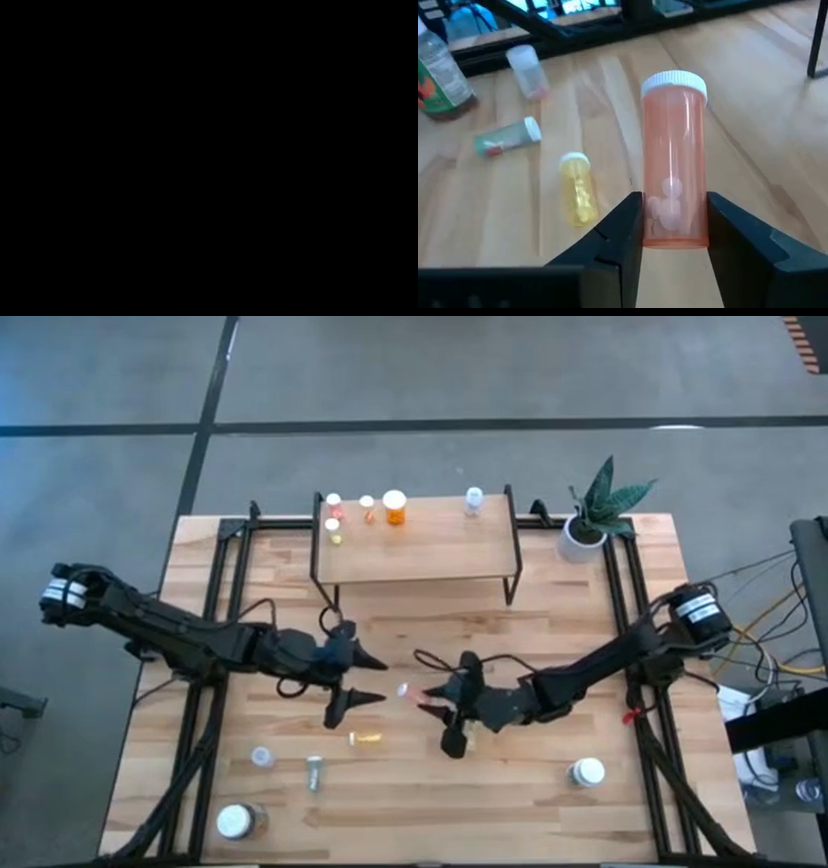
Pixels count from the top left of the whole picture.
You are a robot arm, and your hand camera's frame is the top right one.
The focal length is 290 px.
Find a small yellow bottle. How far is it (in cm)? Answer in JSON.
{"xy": [577, 186], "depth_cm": 25.0}
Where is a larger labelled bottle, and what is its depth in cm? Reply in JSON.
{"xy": [421, 64], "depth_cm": 31.1}
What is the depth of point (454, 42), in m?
0.56
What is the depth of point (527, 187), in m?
0.27
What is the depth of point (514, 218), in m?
0.24
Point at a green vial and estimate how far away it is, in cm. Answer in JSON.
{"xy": [506, 138], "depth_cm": 30.0}
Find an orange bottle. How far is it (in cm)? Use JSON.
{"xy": [674, 160], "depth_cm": 9.4}
